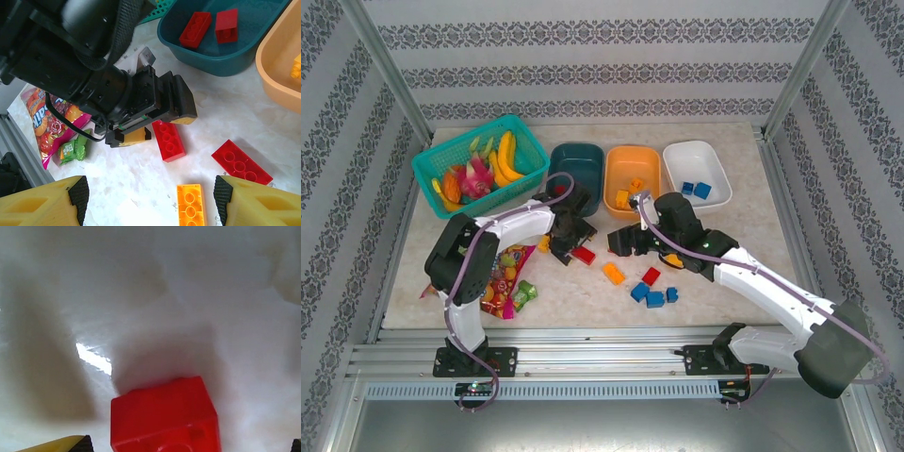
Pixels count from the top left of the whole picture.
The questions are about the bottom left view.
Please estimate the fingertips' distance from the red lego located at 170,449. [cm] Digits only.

1.1

